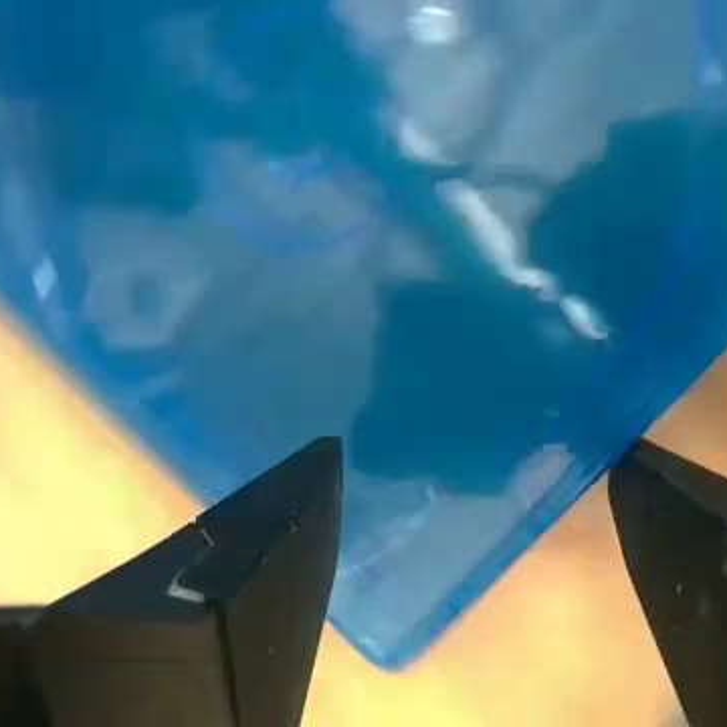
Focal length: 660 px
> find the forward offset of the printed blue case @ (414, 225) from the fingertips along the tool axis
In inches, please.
1.1
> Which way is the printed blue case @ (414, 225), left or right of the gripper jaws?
left
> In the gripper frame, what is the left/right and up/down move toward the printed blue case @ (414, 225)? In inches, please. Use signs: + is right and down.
[-0.5, -1.5]
